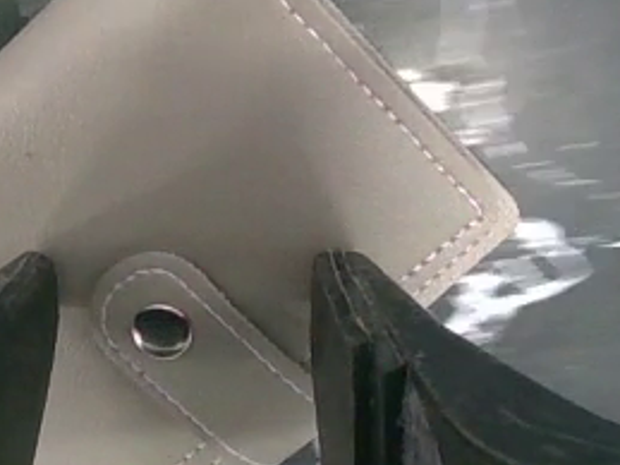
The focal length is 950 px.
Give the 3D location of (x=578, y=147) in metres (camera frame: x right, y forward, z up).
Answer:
(0.045, 0.162, 0.015)

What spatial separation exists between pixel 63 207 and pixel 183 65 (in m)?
0.029

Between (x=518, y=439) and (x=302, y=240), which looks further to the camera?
(x=302, y=240)

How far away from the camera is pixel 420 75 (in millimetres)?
153

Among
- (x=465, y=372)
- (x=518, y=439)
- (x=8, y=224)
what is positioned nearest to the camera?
(x=518, y=439)

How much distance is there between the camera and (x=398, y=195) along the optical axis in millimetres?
146

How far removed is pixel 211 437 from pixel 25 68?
0.221 feet

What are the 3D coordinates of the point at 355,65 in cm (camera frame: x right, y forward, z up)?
(0.7, 13.9, 2.5)

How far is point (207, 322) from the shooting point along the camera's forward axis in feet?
0.488

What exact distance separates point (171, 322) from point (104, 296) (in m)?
0.011

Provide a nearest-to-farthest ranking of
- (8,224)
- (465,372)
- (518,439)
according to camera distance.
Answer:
(518,439) < (465,372) < (8,224)

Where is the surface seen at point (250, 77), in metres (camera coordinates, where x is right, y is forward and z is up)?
(-0.009, 0.138, 0.023)

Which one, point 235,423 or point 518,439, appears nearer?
point 518,439

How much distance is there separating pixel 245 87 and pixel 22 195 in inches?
1.49

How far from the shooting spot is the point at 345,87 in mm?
140

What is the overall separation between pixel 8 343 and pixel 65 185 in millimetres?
37

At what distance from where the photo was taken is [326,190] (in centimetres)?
14.5

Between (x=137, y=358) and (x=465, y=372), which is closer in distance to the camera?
(x=465, y=372)

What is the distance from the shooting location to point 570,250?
0.170 metres

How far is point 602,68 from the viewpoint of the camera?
15.6 cm

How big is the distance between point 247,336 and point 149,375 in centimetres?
1.7

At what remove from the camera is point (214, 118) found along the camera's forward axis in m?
0.140

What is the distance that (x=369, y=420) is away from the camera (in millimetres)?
98
